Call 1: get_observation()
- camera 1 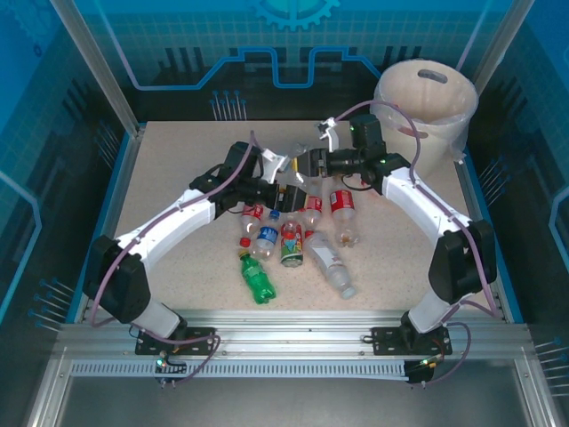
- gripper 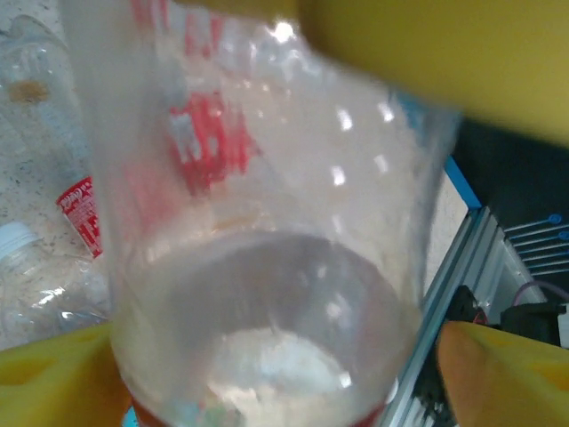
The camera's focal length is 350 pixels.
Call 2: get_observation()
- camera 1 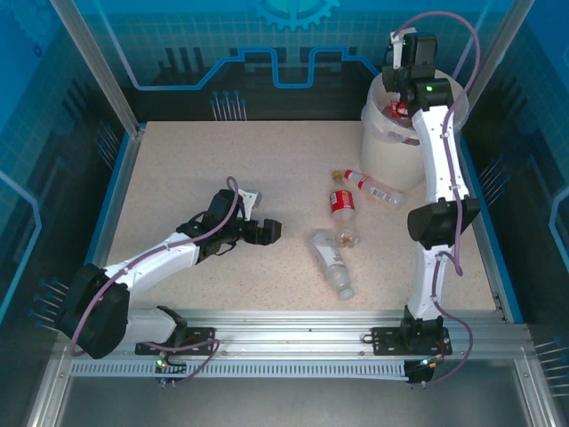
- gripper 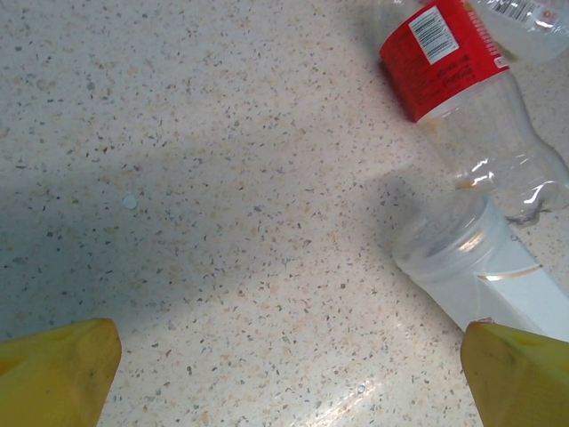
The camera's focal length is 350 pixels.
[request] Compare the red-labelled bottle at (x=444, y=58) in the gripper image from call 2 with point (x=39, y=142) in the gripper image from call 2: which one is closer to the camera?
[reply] point (x=39, y=142) in the gripper image from call 2
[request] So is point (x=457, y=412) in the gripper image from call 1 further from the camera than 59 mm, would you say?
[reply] yes
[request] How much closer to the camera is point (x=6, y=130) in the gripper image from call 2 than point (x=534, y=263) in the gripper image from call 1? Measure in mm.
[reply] 490 mm
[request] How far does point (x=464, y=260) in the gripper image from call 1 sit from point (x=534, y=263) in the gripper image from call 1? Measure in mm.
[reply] 219 mm
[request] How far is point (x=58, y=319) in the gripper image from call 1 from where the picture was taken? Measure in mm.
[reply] 235 mm
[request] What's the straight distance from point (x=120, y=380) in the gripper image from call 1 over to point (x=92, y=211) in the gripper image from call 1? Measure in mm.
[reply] 162 mm
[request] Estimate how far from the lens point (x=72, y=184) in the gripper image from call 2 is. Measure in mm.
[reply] 178 mm
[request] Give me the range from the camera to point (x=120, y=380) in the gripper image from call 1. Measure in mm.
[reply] 84 mm
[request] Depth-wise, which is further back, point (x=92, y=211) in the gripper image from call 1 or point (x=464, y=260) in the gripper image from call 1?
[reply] point (x=464, y=260) in the gripper image from call 1
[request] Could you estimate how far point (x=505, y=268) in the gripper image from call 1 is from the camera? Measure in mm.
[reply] 633 mm
